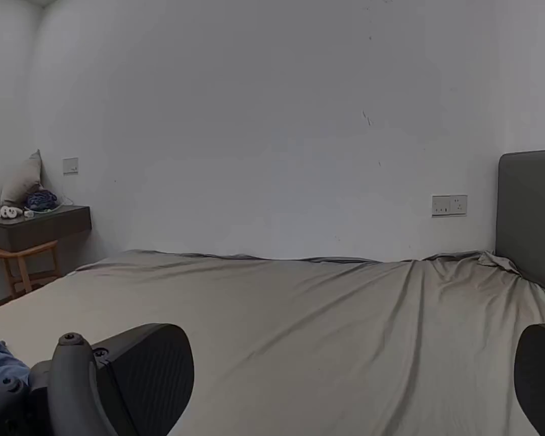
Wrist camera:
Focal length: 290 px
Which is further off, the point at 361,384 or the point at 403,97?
the point at 403,97

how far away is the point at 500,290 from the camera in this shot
about 75.9 cm

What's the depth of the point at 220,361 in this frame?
about 63.7 cm

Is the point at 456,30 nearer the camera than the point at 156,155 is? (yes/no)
yes

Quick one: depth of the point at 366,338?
about 67.4 cm

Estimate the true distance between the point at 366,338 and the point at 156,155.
about 130.5 cm

